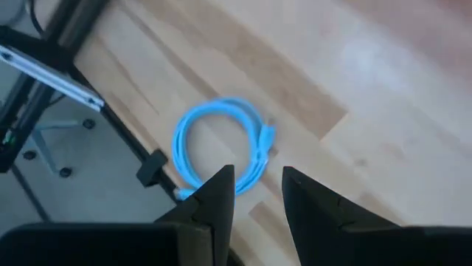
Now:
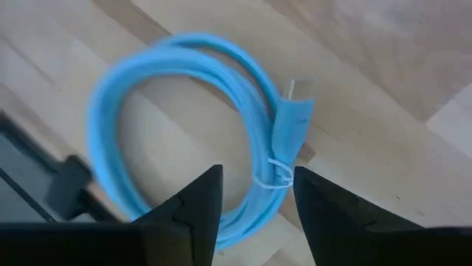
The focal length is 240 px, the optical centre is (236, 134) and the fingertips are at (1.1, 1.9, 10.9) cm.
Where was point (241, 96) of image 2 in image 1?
[248, 124]
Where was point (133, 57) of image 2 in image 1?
[203, 104]
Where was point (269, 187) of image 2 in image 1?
[255, 161]
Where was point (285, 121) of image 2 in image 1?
[264, 134]
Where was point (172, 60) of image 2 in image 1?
[220, 107]
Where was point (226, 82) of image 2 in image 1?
[241, 117]
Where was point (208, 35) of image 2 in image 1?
[235, 97]
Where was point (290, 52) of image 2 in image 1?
[267, 106]
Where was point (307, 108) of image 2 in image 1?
[273, 130]
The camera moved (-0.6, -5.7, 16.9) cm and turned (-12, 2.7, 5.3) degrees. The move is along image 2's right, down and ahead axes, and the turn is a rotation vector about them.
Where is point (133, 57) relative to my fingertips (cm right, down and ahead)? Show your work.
Same point in image 1: (203, 104)
Lens distortion: small
With the camera's turn undone = (203, 104) rotated by (12, -2.7, -5.3) degrees = (184, 54)
Disparity in x = 184 - 133 = 51 px
Pixels from centre = 184 - 236 = -52 px
Depth = (focal length × move right - pixels from centre × move ahead) / disparity = (240 × (-0.6) - (-52) × 16.9) / 51 = (-144 - (-878.8)) / 51 = 734.8 / 51 = 14.4 cm
Right of the camera = (x - centre x) × depth / focal length = (133 - 236) × 14.4 / 240 = -6.2 cm
Down from the camera = (y - centre y) × depth / focal length = (57 - 134) × 14.4 / 240 = -4.6 cm
Offset = (right, down, depth) - fingertips = (-6.2, -4.6, 14.4) - (1.1, 1.9, 10.9) = (-7.3, -6.5, 3.5) cm
Between the fingers? no
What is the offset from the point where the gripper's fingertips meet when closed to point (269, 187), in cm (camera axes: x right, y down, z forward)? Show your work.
Same point in image 1: (255, 161)
Lens distortion: small
With the camera's turn undone = (255, 161) rotated by (12, -2.7, -5.3) degrees = (244, 109)
Disparity in y = 109 - 187 = -78 px
Pixels from centre = 109 - 134 = -25 px
Depth = (focal length × move down - pixels from centre × move ahead) / disparity = (240 × (-5.7) - (-25) × 16.9) / (-78) = (-1368 - (-422.5)) / (-78) = -945.5 / (-78) = 12.1 cm
Right of the camera = (x - centre x) × depth / focal length = (269 - 236) × 12.1 / 240 = 1.7 cm
Down from the camera = (y - centre y) × depth / focal length = (187 - 134) × 12.1 / 240 = 2.7 cm
Offset = (right, down, depth) - fingertips = (1.7, 2.7, 12.1) - (1.1, 1.9, 10.9) = (0.6, 0.8, 1.2) cm
Between the fingers? maybe
